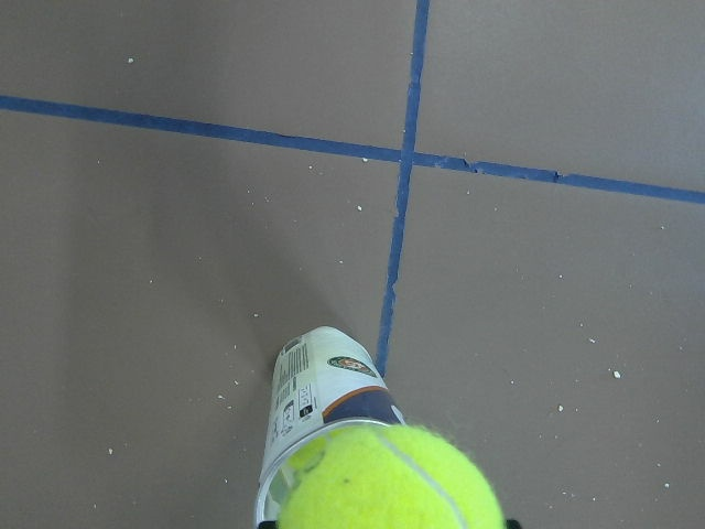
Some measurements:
pixel <533, 154> camera distance: 41 centimetres
pixel <237, 510> depth from viewpoint: 41 centimetres
lens-to-pixel <181, 119> distance: 38 centimetres
pixel <611, 168> to pixel <237, 510> dist: 41 centimetres
depth reading for pixel <322, 74>: 39 centimetres
